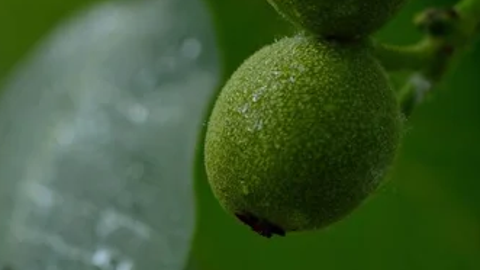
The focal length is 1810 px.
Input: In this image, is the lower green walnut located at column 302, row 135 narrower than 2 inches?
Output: Yes
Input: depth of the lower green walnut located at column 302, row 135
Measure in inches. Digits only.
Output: 11.2
